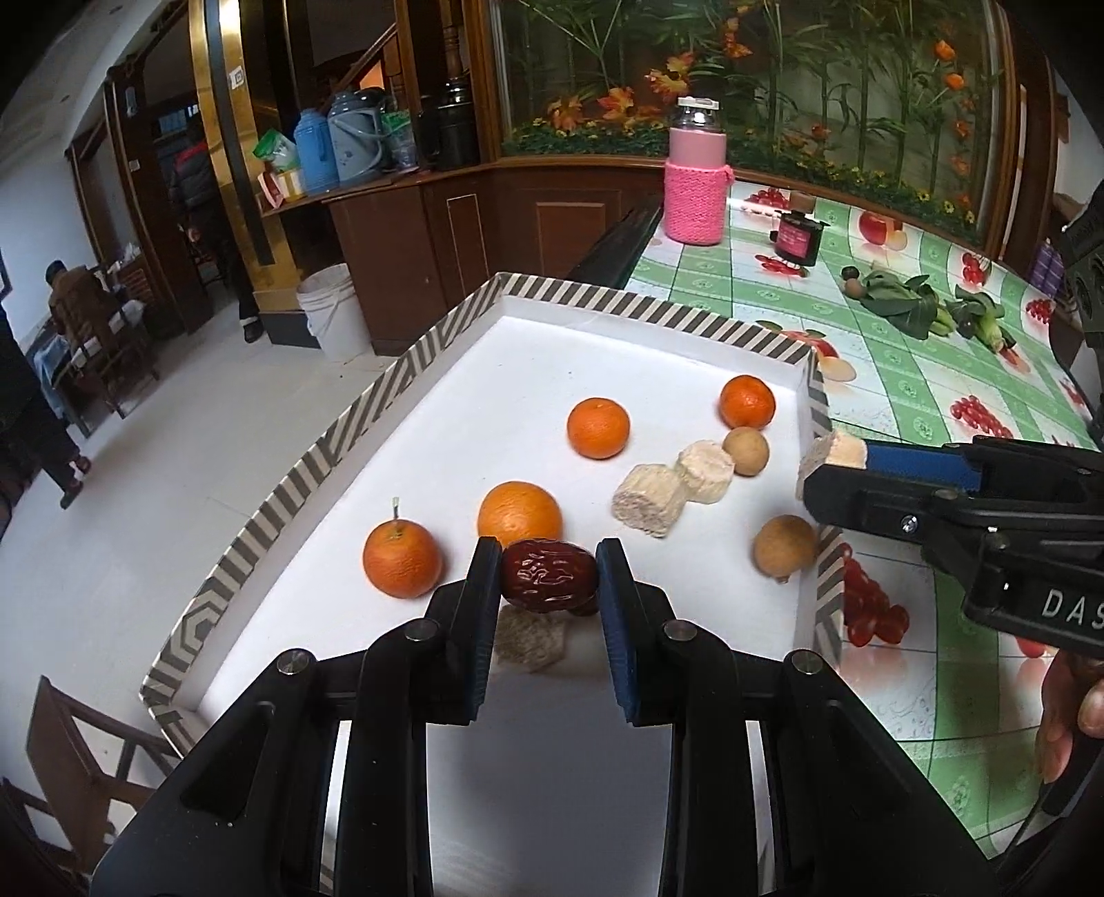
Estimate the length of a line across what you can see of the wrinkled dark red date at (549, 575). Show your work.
Real size ≈ 2.0 cm
Edges: (549, 539), (549, 612)
Apparent size = 612 − 539 = 73 px
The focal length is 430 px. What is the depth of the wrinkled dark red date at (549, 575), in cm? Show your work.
Depth = focal length × real size ÷ apparent size = 430 × 2.0 ÷ 73 = 11.8 cm
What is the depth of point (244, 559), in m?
0.139
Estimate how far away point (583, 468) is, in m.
0.208
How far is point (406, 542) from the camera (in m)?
0.147
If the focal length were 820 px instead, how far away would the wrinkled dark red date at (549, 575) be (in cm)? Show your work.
Depth = focal length × real size ÷ apparent size = 820 × 2.0 ÷ 73 = 22.5 cm
